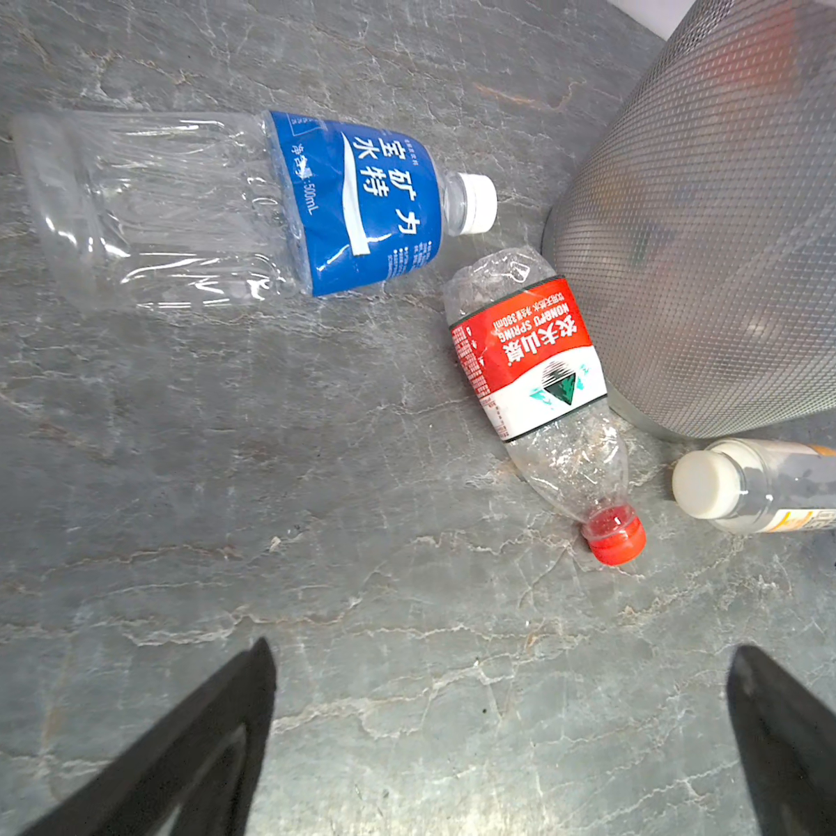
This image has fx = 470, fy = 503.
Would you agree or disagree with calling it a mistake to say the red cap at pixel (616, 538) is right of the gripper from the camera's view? disagree
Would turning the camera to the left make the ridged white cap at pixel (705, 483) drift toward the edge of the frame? yes
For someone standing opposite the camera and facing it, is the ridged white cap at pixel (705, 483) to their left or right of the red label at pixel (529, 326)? left
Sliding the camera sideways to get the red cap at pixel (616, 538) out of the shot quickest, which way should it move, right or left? left
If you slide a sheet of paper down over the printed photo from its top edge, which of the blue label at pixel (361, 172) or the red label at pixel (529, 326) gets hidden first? the blue label
